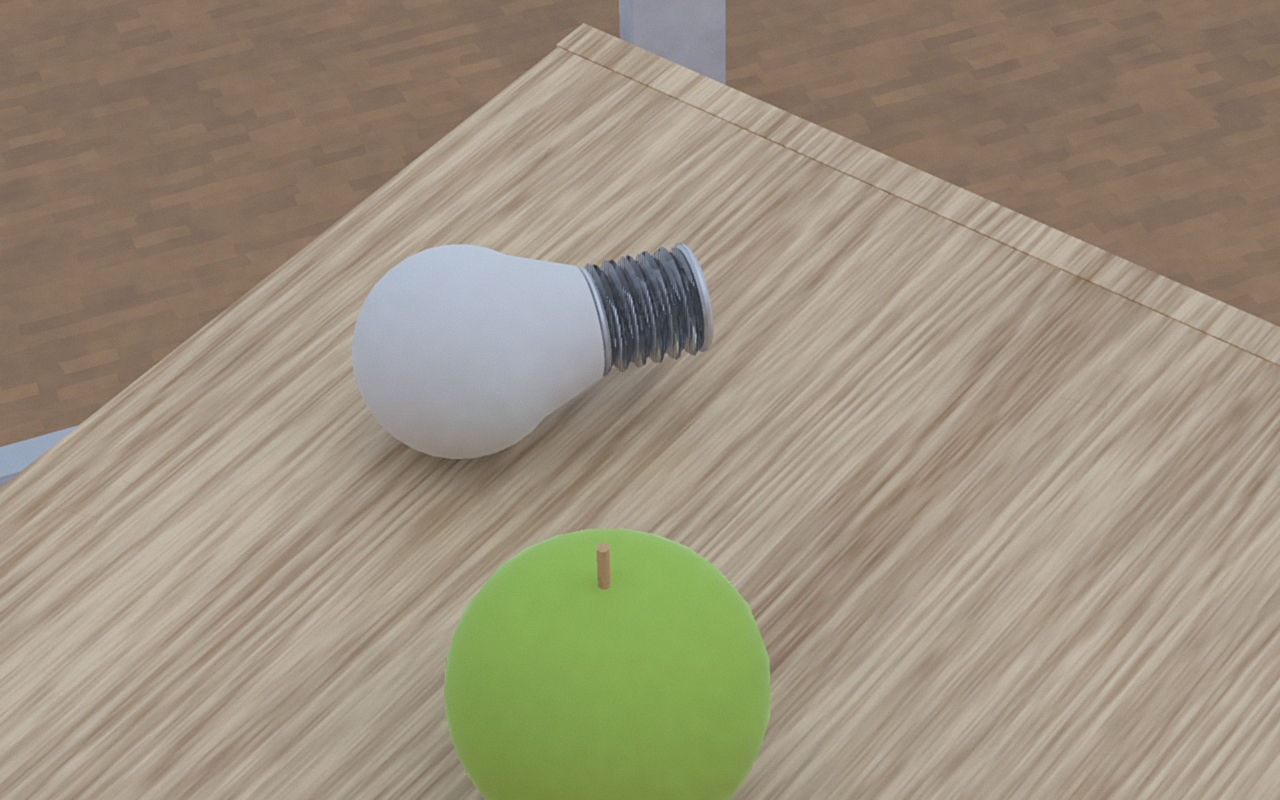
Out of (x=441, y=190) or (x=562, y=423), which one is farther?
(x=441, y=190)

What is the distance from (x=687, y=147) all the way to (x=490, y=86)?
2.46m

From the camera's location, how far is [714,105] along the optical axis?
801 millimetres

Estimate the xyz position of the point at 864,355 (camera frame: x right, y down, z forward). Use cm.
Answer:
(5.2, -1.0, 73.1)

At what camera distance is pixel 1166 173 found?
10.216 ft

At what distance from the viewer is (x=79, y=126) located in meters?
3.20

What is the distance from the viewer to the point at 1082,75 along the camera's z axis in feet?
10.61

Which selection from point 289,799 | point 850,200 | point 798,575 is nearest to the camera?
point 289,799

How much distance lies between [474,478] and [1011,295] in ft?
0.46

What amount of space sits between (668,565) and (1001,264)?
0.600 feet

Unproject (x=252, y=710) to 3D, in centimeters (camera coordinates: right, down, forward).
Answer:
(-8.0, 6.4, 65.4)

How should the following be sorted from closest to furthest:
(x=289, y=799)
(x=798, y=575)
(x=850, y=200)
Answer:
(x=289, y=799) → (x=798, y=575) → (x=850, y=200)

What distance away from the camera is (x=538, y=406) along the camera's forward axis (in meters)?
0.69

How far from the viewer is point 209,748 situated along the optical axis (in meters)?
0.65

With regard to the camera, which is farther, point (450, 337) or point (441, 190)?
point (441, 190)

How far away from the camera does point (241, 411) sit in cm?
72.1

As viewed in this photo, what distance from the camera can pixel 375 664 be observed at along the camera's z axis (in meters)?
0.66

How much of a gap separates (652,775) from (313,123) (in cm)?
264.9

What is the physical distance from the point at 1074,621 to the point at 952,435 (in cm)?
6.2

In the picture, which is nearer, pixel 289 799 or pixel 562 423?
pixel 289 799

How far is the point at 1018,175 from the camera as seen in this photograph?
311.5 centimetres

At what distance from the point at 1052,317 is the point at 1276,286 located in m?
2.31

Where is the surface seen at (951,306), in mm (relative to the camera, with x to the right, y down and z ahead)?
(73, -22, 744)
